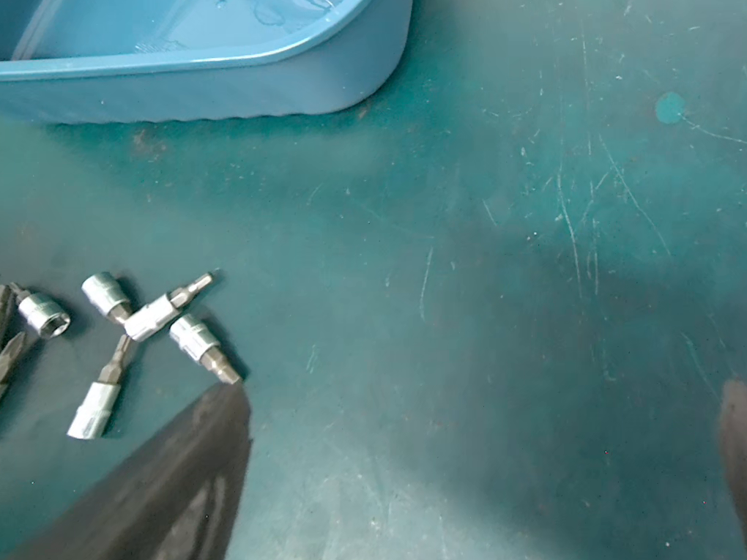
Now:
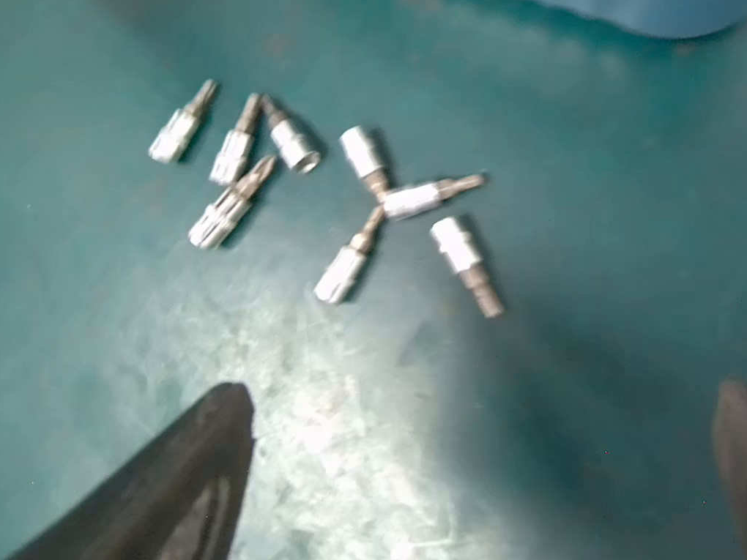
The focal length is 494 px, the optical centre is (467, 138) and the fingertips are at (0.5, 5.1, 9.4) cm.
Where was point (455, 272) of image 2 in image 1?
[197, 363]
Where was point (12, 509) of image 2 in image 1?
out of view
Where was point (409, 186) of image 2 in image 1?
[145, 307]
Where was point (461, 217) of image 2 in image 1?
[202, 314]
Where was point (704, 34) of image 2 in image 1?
[369, 95]
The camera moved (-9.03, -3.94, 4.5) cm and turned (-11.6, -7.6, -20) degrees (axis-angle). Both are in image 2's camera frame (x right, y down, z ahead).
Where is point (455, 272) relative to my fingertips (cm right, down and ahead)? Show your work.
Same point in image 1: (197, 363)
Lens distortion: small
Corrected for the turn = (197, 363) rotated by (11.6, 7.6, 20) degrees = (250, 161)
Parallax in x = 250 − 455 = -205 px
Pixels from centre = 250 − 467 = -217 px
Depth = (focal length × move right − pixels from centre × move ahead) ÷ parallax = (494 × (-9.03) − (-217) × 4.5) ÷ (-205) = (-4460.82 − (-976.5)) ÷ (-205) = -3484.32 ÷ (-205) = 17.0 cm
Right of the camera ≈ -0.4 cm
Down from the camera ≈ 4.3 cm
Offset = (right, down, depth) − fingertips = (-0.4, 4.3, 17.0) − (0.5, 5.1, 9.4) = (-0.9, -0.8, 7.6) cm
Would closing now pinch that exact spot? no
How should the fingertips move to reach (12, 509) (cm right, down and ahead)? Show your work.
Same point in image 1: out of view, so can't triangulate
Depth by eye ≈ 16.8 cm
Right of the camera ≈ -15.6 cm
Down from the camera ≈ 11.8 cm
Offset = (right, down, depth) − fingertips = (-15.6, 11.8, 16.8) − (0.5, 5.1, 9.4) = (-16.1, 6.7, 7.4) cm
Would closing now pinch that exact spot? no
